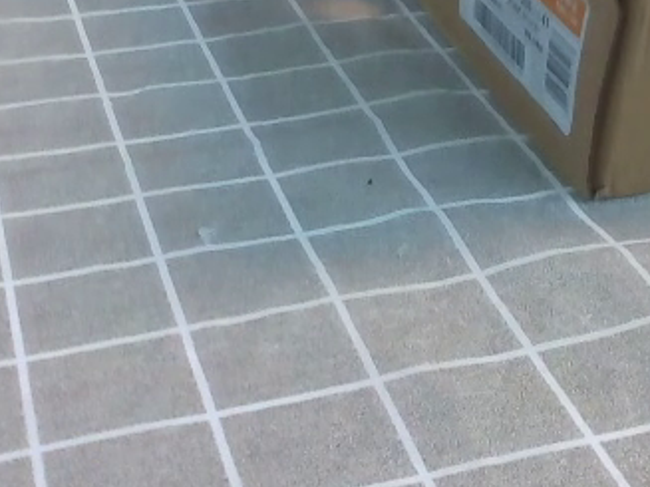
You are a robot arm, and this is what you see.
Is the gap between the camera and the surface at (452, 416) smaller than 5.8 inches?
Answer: nope
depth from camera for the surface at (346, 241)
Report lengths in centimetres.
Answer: approximately 40.3 centimetres
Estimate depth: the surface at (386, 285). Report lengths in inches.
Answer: approximately 15.1 inches
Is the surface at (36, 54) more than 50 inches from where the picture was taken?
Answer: nope
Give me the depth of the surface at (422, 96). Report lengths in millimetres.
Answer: approximately 486 millimetres
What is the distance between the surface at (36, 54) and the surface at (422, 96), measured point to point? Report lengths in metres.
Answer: approximately 0.164 metres
